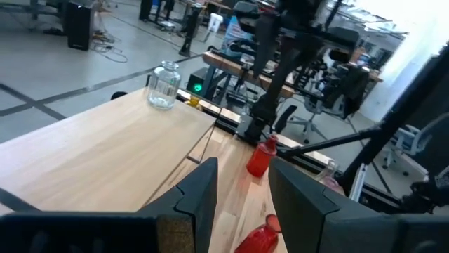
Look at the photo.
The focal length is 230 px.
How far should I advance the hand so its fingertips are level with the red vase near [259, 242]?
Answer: 20.6cm
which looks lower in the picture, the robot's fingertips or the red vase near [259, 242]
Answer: the red vase near [259, 242]
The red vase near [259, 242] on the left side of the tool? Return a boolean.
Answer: false
